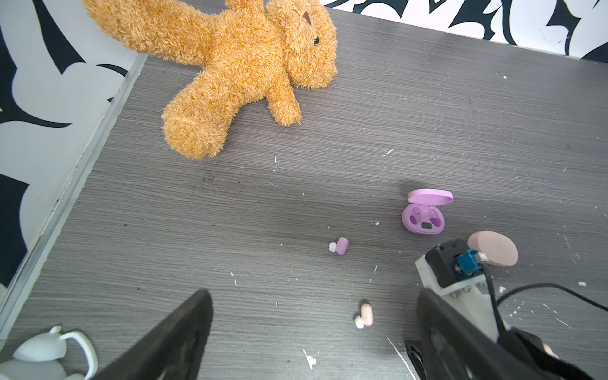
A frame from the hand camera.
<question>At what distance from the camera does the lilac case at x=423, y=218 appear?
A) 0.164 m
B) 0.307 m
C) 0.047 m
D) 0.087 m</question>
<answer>B) 0.307 m</answer>
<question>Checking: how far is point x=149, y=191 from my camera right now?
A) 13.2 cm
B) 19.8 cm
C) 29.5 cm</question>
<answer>C) 29.5 cm</answer>
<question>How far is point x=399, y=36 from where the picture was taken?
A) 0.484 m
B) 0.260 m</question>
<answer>A) 0.484 m</answer>
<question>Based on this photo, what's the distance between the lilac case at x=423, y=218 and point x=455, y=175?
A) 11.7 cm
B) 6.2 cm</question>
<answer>A) 11.7 cm</answer>
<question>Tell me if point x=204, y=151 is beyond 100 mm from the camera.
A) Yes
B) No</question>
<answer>A) Yes</answer>
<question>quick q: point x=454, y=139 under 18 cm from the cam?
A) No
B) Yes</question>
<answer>A) No</answer>
